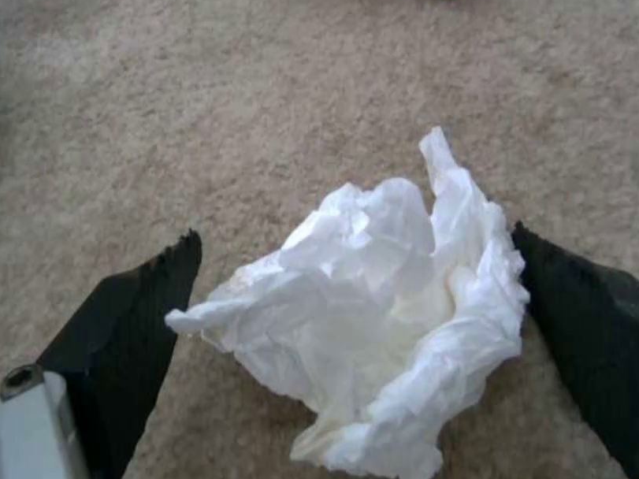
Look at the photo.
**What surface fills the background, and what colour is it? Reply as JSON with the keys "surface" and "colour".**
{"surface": "carpet", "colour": "beige"}

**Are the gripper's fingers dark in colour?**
Yes, the gripper's fingers are black.

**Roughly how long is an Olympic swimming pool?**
50 metres

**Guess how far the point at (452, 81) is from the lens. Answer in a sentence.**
The estimated depth of the point at (452, 81) from the camera is 6.3 inches.

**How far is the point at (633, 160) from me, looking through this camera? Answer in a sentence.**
The scene depth at the point at (633, 160) is 4.9 inches.

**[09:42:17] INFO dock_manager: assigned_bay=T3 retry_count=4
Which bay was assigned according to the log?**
The assigned bay was T3.

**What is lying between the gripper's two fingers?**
A crumpled white tissue

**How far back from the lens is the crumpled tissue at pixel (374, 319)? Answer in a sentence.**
In camera coordinates, the crumpled tissue at pixel (374, 319) has a depth of 3.8 inches.

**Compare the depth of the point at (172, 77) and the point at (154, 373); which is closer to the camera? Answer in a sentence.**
Comparing the point at (172, 77) and the point at (154, 373), the smaller distance from the camera belongs to the point at (154, 373).

